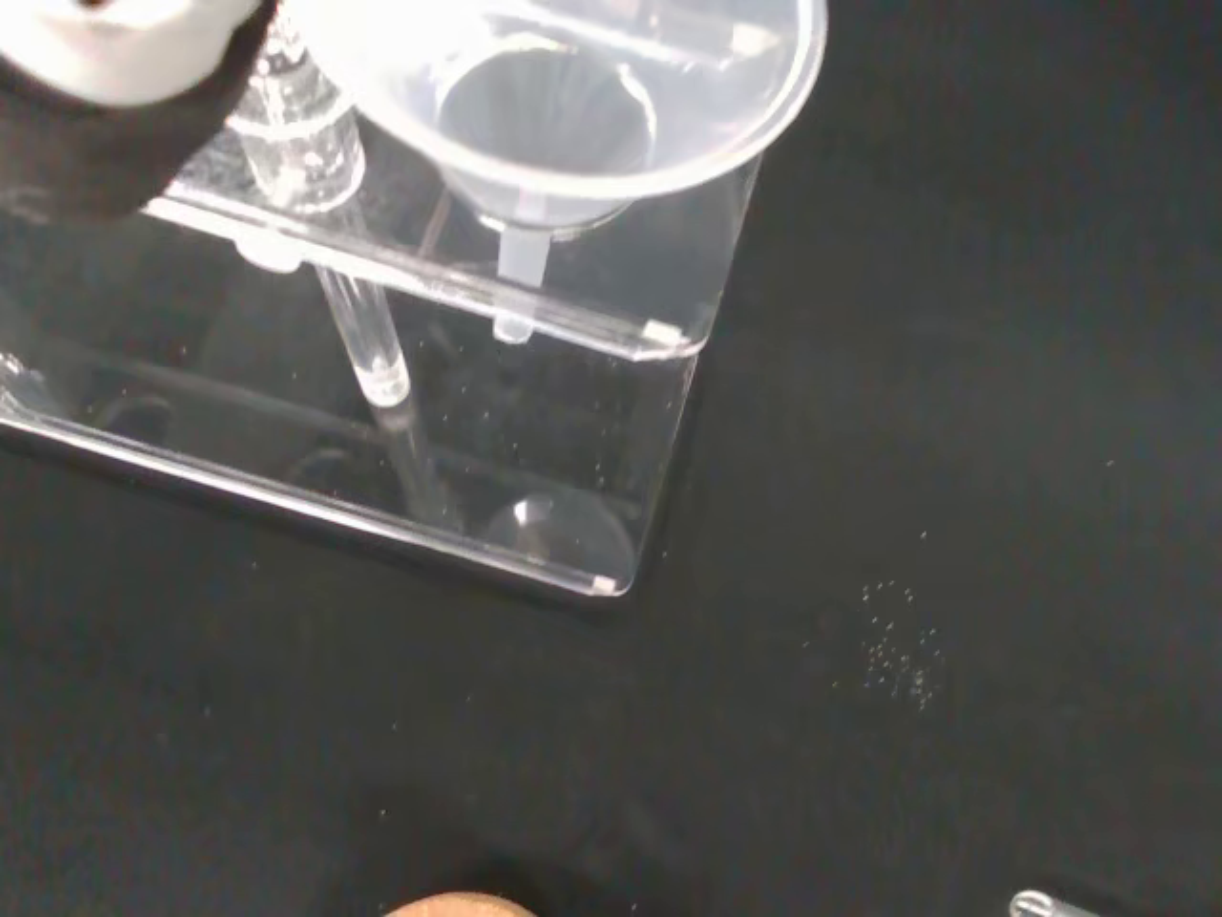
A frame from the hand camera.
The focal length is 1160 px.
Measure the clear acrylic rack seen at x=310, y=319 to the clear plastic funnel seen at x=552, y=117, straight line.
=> about 21.0 centimeters
